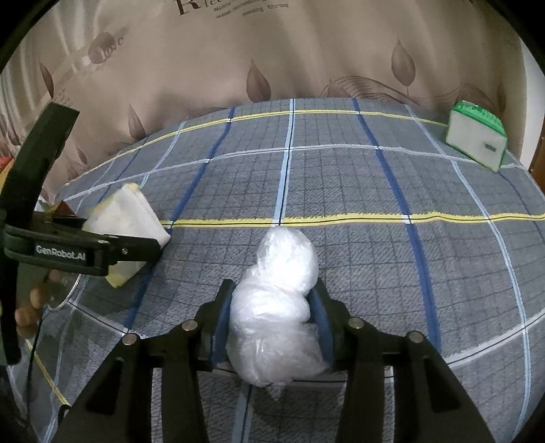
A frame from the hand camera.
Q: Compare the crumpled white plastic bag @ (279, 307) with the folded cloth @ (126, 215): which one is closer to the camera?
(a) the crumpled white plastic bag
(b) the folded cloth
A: a
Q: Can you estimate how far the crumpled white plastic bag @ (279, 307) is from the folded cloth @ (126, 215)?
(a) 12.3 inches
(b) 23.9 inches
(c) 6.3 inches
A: c
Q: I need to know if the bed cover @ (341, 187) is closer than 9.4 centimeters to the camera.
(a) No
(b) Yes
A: a
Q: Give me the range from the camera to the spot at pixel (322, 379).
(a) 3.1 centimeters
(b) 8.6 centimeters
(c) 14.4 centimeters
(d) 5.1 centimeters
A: b
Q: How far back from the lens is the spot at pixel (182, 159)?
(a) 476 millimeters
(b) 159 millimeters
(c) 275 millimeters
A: c
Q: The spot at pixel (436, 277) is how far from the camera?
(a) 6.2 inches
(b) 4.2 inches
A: b
